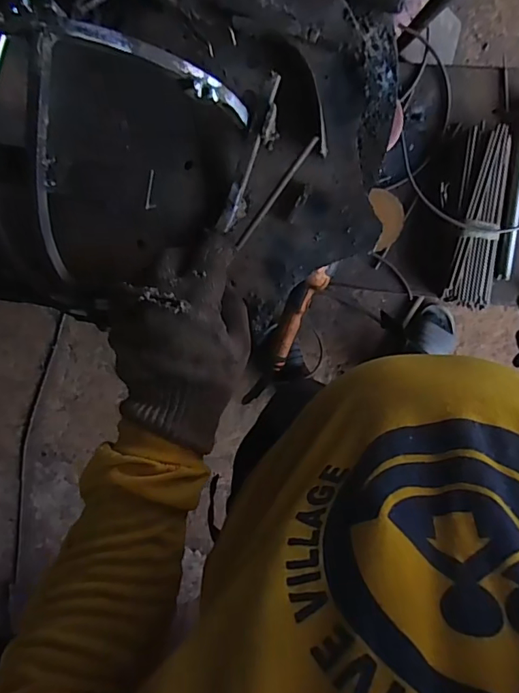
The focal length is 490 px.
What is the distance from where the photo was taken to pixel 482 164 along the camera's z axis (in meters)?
0.664

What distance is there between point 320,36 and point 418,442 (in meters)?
0.336

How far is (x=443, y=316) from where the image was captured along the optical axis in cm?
120.9

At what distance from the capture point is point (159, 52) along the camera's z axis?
313mm

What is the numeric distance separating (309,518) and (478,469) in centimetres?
8.4

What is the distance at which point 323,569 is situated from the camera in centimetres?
19.9

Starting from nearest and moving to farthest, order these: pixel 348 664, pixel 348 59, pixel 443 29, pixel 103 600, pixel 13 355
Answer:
pixel 348 664 → pixel 103 600 → pixel 348 59 → pixel 443 29 → pixel 13 355

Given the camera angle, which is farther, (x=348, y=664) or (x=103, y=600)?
(x=103, y=600)

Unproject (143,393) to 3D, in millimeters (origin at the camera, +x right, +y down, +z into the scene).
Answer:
(-81, 33, 341)

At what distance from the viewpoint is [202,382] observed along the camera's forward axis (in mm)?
328

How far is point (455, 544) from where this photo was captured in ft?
0.654

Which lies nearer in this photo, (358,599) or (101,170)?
(358,599)

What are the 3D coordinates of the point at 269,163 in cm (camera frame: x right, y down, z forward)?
(0.8, -15.5, 41.2)

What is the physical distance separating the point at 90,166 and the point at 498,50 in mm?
1130

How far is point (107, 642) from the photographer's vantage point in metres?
0.284

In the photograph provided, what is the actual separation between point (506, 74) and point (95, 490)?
0.732 meters

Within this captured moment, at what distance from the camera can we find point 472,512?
0.212 meters

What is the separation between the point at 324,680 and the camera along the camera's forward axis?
158 millimetres

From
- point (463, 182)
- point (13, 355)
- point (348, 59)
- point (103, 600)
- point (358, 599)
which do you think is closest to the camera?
point (358, 599)

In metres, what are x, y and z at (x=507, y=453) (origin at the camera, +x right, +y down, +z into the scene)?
(0.122, 0.053, 0.241)

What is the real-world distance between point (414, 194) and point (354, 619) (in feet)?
2.087

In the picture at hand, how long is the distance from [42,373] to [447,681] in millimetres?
1358

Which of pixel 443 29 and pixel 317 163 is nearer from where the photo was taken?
pixel 317 163
